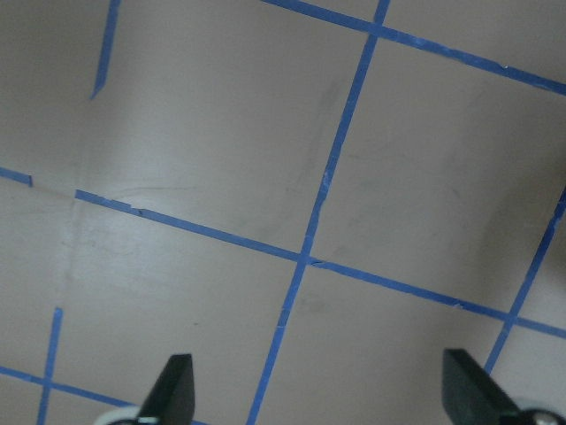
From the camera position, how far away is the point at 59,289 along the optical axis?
1.505 ft

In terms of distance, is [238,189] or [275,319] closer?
[238,189]

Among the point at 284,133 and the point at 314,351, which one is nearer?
the point at 284,133

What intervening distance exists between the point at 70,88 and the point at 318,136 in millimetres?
251

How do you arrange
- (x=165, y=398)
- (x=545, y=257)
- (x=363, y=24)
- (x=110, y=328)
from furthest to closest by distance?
(x=110, y=328) > (x=545, y=257) > (x=363, y=24) > (x=165, y=398)

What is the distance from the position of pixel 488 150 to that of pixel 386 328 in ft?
0.700

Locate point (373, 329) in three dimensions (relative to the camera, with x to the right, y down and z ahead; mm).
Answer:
(98, 130, 455)

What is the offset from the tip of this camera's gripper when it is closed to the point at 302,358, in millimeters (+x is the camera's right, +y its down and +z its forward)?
(9, 107, 306)

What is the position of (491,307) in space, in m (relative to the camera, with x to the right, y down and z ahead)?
(0.223, 0.103, 0.444)

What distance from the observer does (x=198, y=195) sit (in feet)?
1.399

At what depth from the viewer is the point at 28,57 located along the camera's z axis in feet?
1.315

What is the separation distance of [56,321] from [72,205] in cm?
14.1

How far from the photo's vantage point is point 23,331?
1.554 ft

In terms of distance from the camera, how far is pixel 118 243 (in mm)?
442

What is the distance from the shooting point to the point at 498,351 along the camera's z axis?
0.456 metres

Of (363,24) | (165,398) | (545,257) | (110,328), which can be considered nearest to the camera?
(165,398)

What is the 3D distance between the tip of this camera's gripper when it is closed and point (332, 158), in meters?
0.278

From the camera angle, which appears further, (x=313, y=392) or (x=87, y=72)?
(x=313, y=392)

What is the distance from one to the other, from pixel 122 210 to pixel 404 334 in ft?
1.094

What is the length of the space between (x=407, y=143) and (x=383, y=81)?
6.5 cm

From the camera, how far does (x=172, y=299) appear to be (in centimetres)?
45.6

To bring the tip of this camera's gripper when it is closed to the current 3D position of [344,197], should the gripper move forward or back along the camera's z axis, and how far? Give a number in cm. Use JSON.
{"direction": "forward", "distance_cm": 26.1}

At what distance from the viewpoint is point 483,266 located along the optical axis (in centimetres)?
43.3

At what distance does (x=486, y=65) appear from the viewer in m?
0.388

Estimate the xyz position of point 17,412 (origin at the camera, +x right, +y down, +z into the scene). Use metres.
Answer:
(-0.327, 0.244, 0.498)

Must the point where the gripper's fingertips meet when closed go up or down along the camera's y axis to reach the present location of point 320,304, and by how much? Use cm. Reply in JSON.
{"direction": "down", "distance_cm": 4.2}

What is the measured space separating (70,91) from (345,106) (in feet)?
0.893
